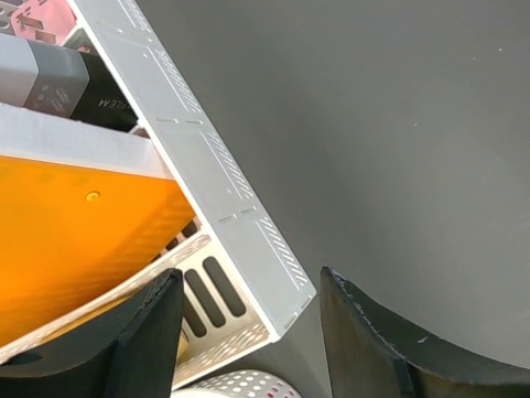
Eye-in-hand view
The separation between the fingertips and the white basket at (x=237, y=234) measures 0.144 m.
